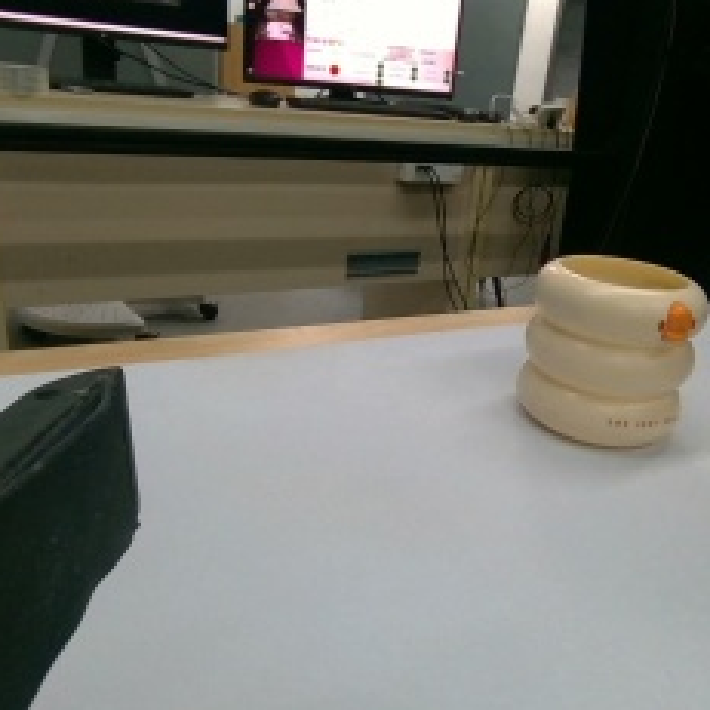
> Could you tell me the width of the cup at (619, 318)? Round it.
Around 4 inches
